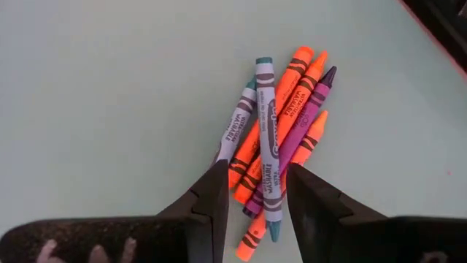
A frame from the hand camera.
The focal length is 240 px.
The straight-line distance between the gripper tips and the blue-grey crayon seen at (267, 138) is two centimetres.
